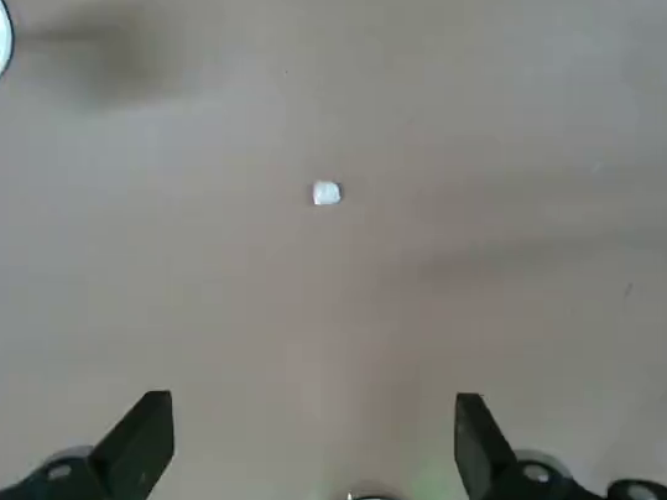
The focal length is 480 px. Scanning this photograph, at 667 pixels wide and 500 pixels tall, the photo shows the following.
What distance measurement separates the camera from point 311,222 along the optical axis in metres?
0.602

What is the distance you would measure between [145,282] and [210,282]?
8.5 centimetres

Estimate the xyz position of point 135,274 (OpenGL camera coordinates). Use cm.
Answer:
(-25.5, -3.1, -62.2)

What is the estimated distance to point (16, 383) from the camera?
2.163 ft

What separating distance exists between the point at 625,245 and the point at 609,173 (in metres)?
0.096

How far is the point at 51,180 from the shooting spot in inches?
23.51

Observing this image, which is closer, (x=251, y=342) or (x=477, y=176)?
(x=477, y=176)

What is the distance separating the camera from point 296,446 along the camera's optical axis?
0.673m

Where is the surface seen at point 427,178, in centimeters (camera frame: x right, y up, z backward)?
(11.6, 8.8, -58.8)

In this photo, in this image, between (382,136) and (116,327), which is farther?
(116,327)

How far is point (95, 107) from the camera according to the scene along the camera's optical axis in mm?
576

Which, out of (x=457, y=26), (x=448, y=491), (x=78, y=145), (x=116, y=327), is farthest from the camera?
(x=448, y=491)

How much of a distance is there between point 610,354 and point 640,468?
187mm

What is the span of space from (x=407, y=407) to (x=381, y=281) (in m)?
0.185

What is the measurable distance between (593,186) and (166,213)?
53.3 cm

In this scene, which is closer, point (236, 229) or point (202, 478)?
point (236, 229)

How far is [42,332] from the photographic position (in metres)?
0.642

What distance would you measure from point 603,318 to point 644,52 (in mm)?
332

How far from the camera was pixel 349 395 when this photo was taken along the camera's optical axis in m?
0.654

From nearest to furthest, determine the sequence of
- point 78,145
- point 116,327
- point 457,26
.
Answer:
point 457,26
point 78,145
point 116,327

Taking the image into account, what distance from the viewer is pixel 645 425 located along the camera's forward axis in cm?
65.8

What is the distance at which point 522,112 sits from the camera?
1.865 ft

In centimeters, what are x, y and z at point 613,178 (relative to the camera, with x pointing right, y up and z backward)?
(34.7, 8.8, -58.4)
